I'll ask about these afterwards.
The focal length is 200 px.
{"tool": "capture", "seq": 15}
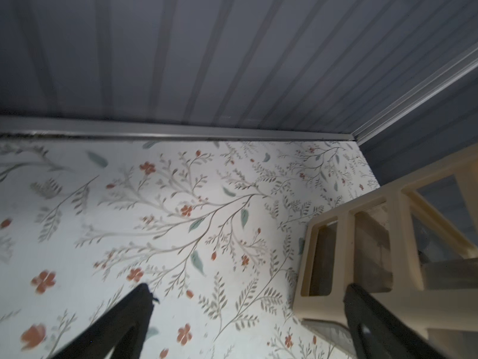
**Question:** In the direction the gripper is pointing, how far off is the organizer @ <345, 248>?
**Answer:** 136 millimeters

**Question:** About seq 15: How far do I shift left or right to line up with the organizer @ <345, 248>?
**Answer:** Right 130 millimeters

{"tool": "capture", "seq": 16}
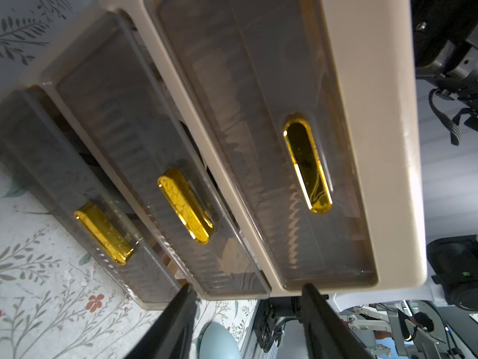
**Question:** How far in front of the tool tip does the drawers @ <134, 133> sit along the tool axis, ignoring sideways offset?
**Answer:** 49 millimeters

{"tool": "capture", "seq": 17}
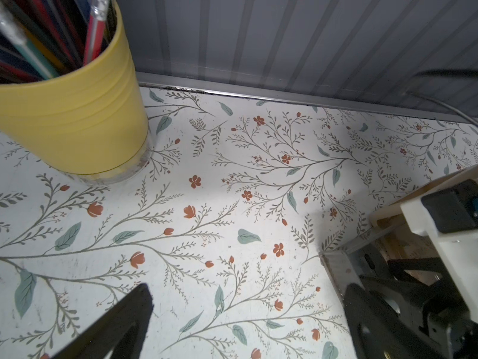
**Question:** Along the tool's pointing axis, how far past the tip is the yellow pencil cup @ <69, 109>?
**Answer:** 71 millimeters

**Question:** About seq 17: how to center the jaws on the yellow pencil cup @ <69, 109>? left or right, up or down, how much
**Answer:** Left 114 millimeters, up 67 millimeters

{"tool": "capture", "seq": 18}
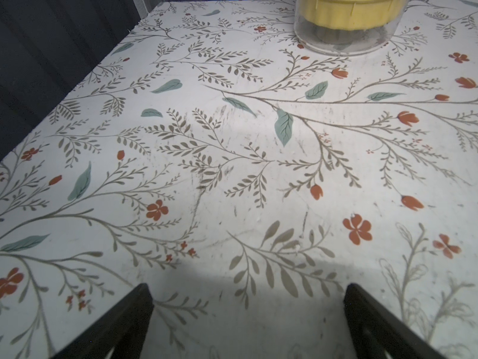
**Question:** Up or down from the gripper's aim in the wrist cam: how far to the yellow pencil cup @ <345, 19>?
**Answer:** Up 127 millimeters

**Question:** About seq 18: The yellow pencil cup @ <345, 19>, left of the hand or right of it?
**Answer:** Right

